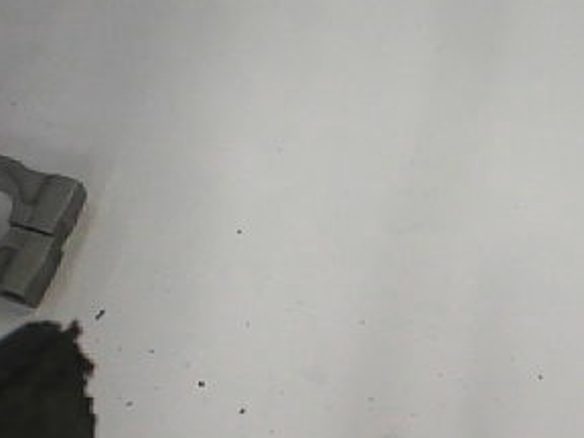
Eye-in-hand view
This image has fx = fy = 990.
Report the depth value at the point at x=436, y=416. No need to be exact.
286 millimetres
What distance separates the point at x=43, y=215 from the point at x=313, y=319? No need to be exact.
84 millimetres
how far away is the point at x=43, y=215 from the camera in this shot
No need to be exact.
302 millimetres
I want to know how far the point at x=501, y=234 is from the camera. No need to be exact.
310 millimetres
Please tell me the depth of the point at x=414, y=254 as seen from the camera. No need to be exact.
308 millimetres
